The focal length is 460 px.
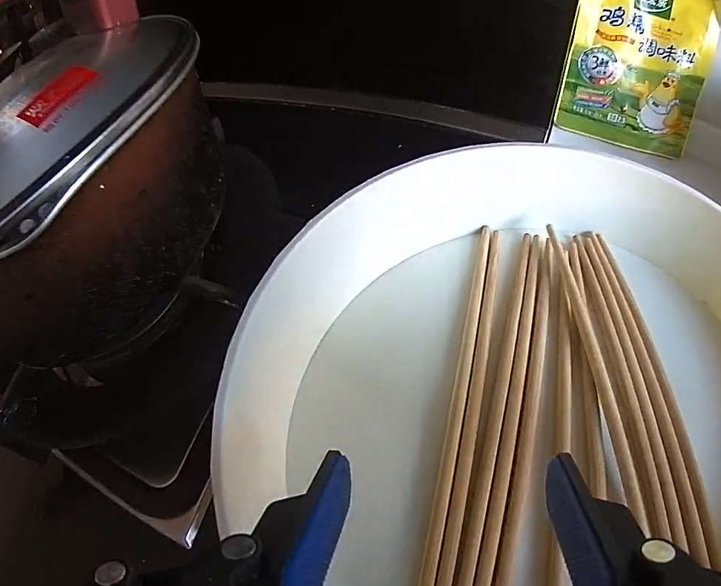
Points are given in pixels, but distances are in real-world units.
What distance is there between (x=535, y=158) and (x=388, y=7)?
0.644 ft

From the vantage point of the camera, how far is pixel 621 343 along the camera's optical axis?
202 mm

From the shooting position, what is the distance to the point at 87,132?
134mm

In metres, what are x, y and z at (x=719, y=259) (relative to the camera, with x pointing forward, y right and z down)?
(0.195, 0.197, -0.025)

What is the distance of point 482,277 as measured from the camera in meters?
0.232

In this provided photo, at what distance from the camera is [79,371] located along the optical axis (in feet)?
0.715

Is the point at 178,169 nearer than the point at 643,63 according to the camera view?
Yes

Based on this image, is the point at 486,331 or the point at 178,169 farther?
the point at 486,331

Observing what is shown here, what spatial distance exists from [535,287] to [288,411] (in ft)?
0.458

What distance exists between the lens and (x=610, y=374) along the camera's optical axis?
19.7cm

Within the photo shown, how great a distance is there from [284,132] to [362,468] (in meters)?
0.301

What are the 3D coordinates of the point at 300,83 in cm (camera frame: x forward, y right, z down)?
(40.7, -6.5, -20.3)

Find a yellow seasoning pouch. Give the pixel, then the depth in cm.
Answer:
(642, 57), 29.0 cm

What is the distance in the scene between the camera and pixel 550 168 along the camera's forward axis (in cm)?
22.2

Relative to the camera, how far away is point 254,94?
1.406 ft

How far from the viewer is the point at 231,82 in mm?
437

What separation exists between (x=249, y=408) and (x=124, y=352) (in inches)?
3.94

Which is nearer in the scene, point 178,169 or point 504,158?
point 178,169

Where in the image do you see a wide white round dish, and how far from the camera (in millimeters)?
(272, 310), 182 millimeters
